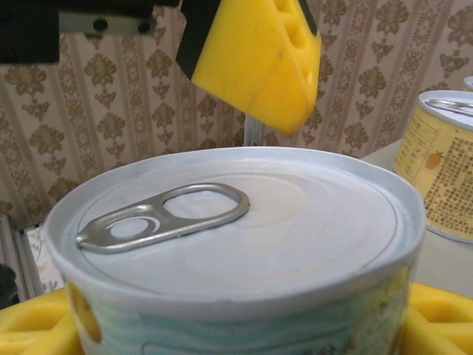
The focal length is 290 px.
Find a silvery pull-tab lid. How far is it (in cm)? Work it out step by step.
Position in the image: (135, 221)
Opposite edges: (76, 240), (245, 194)
Size in pixels = √((245 - 76)² + (240 - 194)²) = 175 px
True size ≈ 4.8 cm
Depth = focal length × true size / size in pixels = 290 × 4.8 / 175 = 8.0 cm
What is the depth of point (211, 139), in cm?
94.1
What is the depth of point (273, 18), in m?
0.094
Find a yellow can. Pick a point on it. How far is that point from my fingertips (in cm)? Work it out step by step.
Where the fingertips would meet: pixel (242, 287), depth ≈ 9.3 cm
Yellow can: pixel (434, 158), depth ≈ 15.1 cm
Ahead = object depth - fingertip depth = 15.1 - 9.3 = 5.8 cm
Right of the fingertips ≈ 10.2 cm
Down from the fingertips ≈ -4.5 cm
Straight-line distance = √(ahead² + right² + down²) = √(5.8² + 10.2² + (-4.5)²) = 12.6 cm
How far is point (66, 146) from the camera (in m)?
0.665
